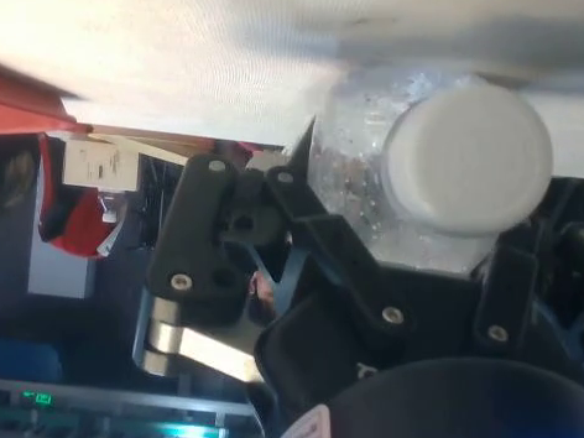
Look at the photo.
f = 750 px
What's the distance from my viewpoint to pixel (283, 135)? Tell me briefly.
0.61 m, roughly.

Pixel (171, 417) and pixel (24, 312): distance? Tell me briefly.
1.10 m or so.

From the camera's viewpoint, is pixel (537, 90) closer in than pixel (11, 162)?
Yes.

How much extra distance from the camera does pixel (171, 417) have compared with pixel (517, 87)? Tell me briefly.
by 4.27 m

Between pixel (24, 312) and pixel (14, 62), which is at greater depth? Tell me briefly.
Pixel (24, 312), by depth.

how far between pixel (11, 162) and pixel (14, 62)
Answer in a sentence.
It's about 2.33 m.

